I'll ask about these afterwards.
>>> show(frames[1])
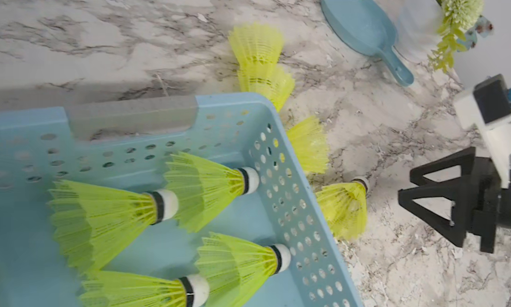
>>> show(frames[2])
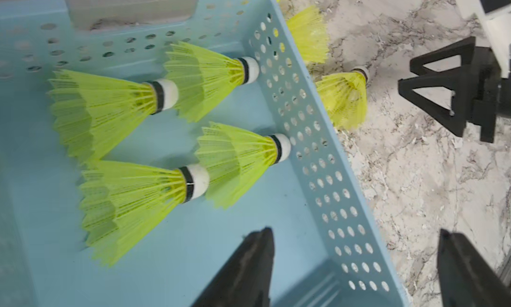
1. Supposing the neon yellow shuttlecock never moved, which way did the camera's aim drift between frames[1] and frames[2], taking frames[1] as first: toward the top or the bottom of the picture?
The bottom
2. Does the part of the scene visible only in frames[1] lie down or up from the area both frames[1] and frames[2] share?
Up
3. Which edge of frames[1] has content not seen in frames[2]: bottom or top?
Top
